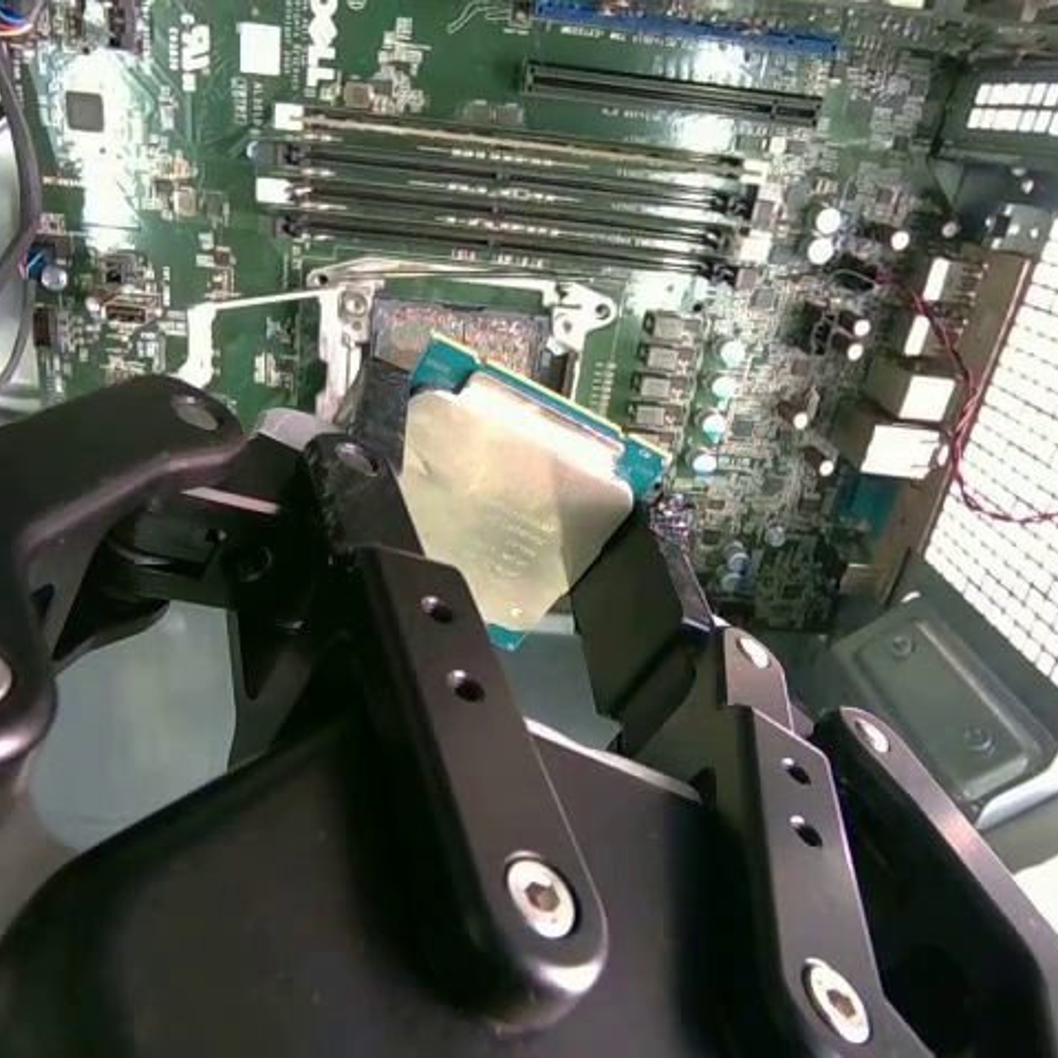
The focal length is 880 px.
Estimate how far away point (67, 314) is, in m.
0.29
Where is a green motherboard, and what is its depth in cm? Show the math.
Position in the image: (655, 203)
Edges: (18, 49), (888, 326)
Size in pixels = √((888 - 18)² + (326 - 49)²) = 913 px
True size ≈ 28.7 cm
Distance = focal length · true size / size in pixels = 880 · 28.7 / 913 = 27.7 cm
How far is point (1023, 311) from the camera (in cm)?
25.6
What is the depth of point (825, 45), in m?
0.26
